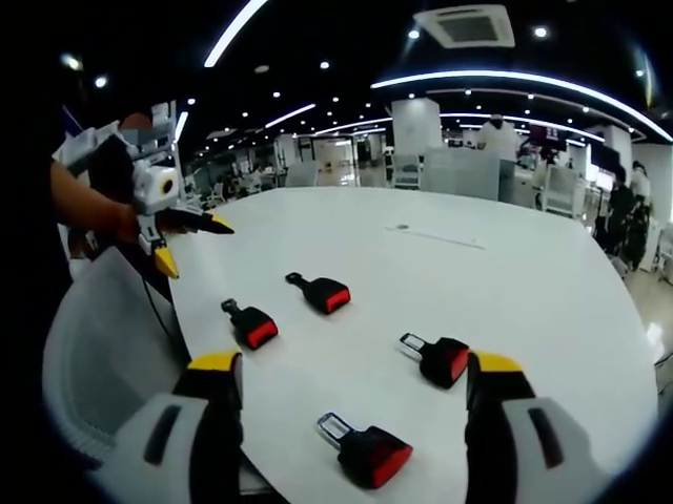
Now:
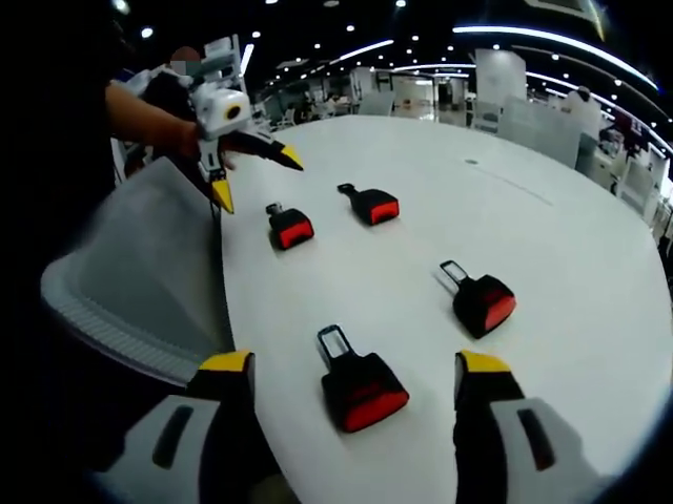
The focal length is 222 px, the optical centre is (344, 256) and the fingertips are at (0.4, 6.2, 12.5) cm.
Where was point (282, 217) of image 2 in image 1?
[243, 317]
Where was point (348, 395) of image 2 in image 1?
[366, 462]
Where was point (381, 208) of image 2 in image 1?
[335, 297]
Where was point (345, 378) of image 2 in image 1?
[357, 450]
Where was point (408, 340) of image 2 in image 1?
[393, 408]
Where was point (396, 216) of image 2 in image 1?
[349, 301]
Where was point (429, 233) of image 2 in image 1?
[381, 311]
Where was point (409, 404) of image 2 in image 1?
[413, 455]
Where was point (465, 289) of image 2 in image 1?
[426, 354]
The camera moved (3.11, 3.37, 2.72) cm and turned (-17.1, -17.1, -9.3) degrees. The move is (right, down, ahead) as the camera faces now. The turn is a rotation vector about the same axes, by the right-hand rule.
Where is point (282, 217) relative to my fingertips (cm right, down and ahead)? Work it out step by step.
In image 1: (243, 317)
Lens distortion: too large to triangulate
Depth ≈ 30.2 cm
Right of the camera ≈ -8.9 cm
Down from the camera ≈ -5.5 cm
Offset = (right, down, depth) - fingertips = (-8.9, -5.5, 30.2) - (0.4, 6.2, 12.5) = (-9.3, -11.7, 17.7) cm
Is that point where the fingertips would close? no
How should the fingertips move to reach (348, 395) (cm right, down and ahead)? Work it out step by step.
In image 1: (366, 462)
Lens distortion: too large to triangulate
Depth ≈ 12.0 cm
Right of the camera ≈ 0.2 cm
Down from the camera ≈ 8.7 cm
Offset = (right, down, depth) - fingertips = (0.2, 8.7, 12.0) - (0.4, 6.2, 12.5) = (-0.2, 2.5, -0.5) cm
Is that point where the fingertips would close? no
